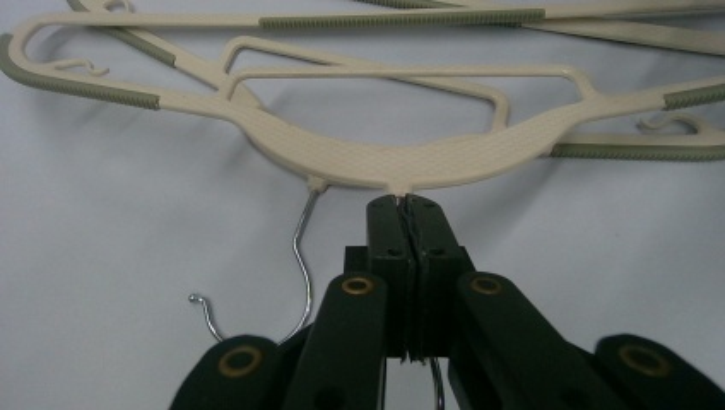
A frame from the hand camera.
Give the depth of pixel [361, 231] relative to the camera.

The estimated depth of pixel [361, 231] from the camera is 166 mm.

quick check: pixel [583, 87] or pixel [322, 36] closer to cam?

Measured from the camera, the closer of pixel [583, 87] and pixel [322, 36] is pixel [583, 87].

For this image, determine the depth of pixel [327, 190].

Measured from the camera, pixel [327, 190] is 174 mm away.

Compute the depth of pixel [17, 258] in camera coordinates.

From the lens, pixel [17, 258] is about 172 mm away.

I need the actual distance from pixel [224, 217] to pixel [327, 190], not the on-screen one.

The 3D distance between pixel [224, 217] and pixel [327, 190] comes to 49 mm.

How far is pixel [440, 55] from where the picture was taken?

The photo places pixel [440, 55] at a depth of 196 mm.

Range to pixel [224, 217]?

The range from the camera to pixel [224, 217] is 172 mm.

